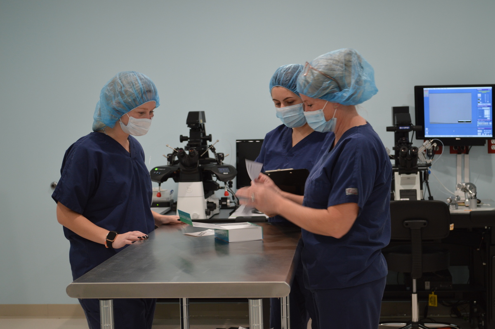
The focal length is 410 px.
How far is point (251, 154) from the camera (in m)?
3.24
